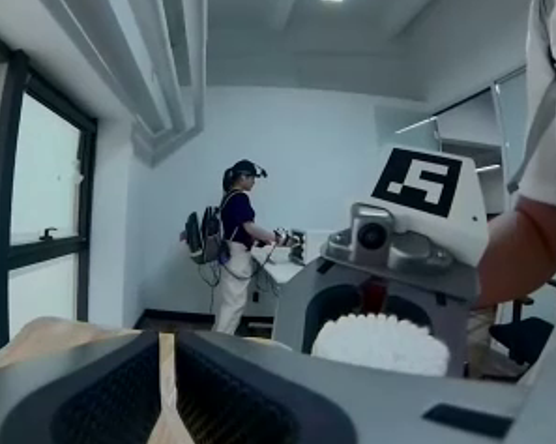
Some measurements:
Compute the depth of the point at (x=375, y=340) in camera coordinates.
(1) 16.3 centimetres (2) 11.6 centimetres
2
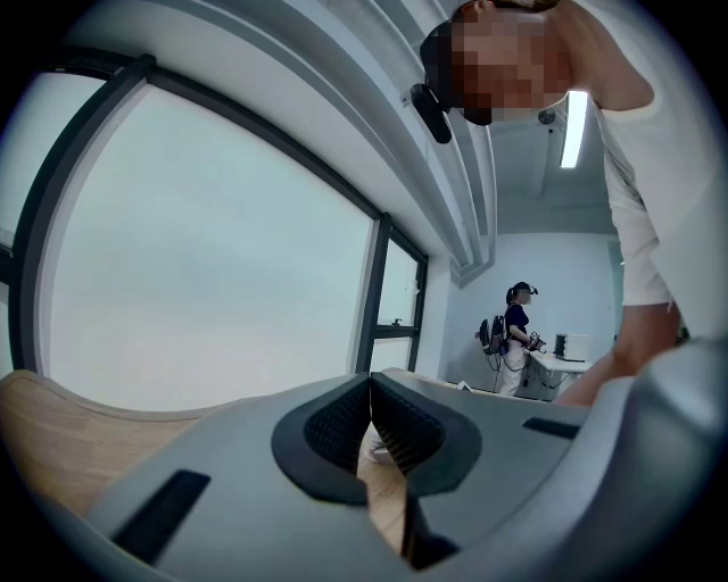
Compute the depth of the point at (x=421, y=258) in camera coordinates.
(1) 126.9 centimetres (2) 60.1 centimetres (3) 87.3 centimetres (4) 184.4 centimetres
4
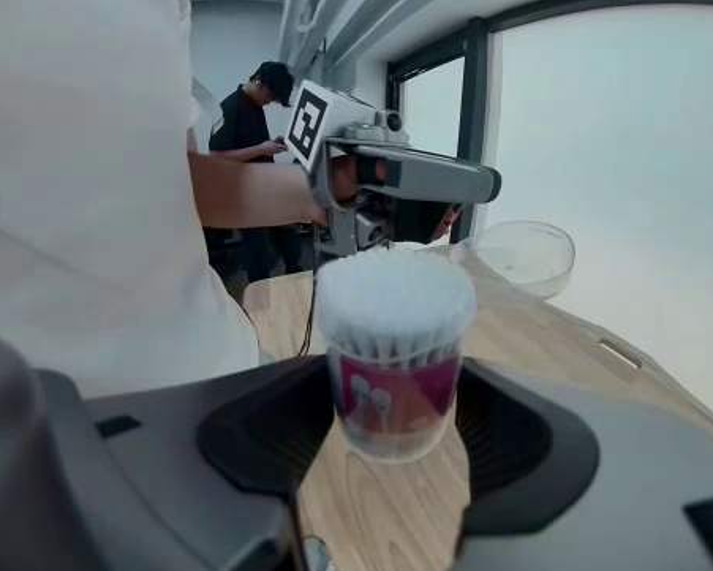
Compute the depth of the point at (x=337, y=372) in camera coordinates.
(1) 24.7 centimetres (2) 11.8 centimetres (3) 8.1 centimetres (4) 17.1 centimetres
3
